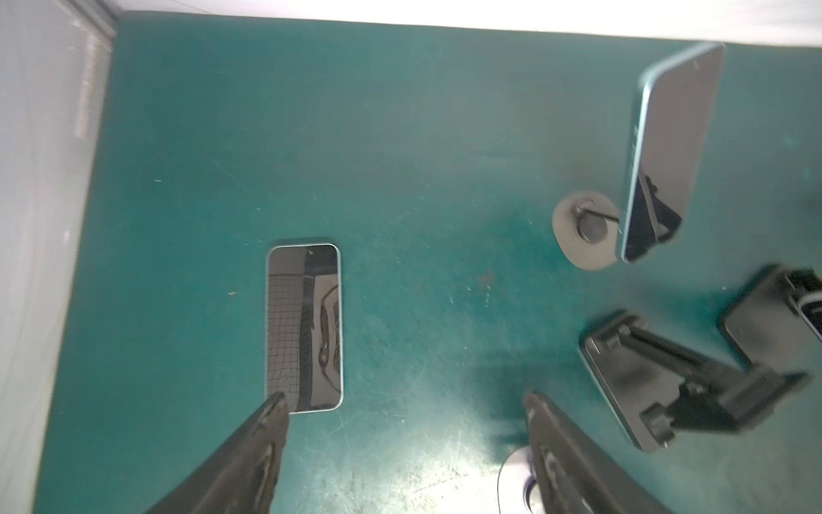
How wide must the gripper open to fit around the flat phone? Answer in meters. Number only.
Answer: 0.073
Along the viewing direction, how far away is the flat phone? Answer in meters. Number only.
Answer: 0.284
